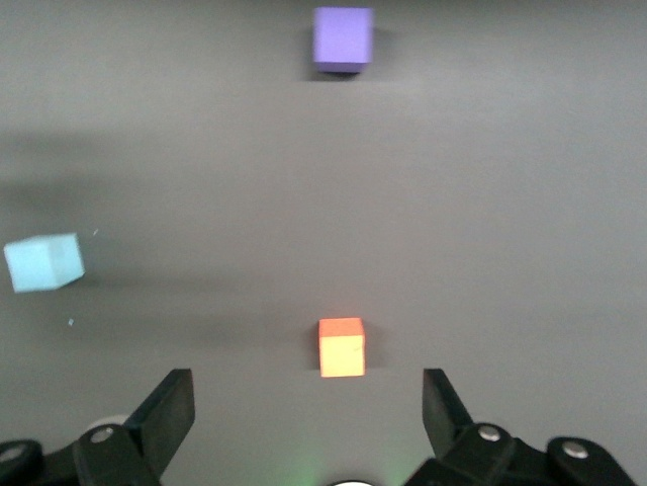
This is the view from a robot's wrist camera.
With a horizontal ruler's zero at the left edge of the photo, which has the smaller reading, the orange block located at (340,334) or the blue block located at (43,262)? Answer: The blue block.
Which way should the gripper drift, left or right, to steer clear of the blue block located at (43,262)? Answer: Right.
